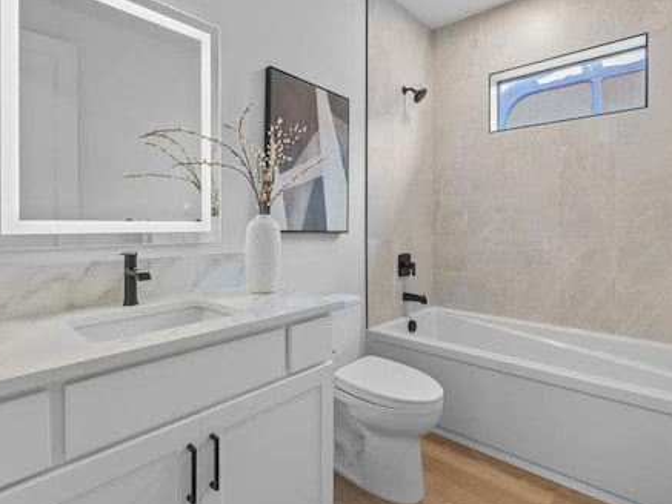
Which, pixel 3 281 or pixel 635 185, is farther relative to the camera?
pixel 635 185

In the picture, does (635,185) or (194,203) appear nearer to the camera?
(194,203)

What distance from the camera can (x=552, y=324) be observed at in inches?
103

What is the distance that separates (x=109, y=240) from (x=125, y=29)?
75 centimetres

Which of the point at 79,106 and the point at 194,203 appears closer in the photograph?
the point at 79,106

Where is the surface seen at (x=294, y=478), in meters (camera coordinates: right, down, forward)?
(-0.14, 0.71, 1.30)

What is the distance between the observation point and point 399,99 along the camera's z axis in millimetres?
2726

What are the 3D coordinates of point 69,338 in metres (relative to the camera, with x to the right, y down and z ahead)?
(-0.64, 0.21, 0.95)

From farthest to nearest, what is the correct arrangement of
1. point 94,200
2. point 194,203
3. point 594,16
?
1. point 594,16
2. point 194,203
3. point 94,200

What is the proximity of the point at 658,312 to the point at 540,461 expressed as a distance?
107 cm

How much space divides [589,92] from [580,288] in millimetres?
1217

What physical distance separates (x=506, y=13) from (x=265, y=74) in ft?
6.38

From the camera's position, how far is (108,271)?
130cm

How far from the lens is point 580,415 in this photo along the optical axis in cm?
188

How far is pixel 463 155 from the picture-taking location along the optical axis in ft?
9.66

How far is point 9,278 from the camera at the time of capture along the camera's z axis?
1.09 meters

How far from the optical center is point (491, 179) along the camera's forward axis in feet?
9.27

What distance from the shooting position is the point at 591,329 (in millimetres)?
2485

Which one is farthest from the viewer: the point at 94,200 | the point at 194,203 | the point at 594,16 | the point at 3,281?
the point at 594,16

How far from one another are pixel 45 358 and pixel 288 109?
1.48m

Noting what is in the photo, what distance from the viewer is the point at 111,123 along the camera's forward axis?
1.33 m

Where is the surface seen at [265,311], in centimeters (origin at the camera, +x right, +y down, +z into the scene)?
(-22, 18, 123)

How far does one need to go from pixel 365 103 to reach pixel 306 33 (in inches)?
23.7
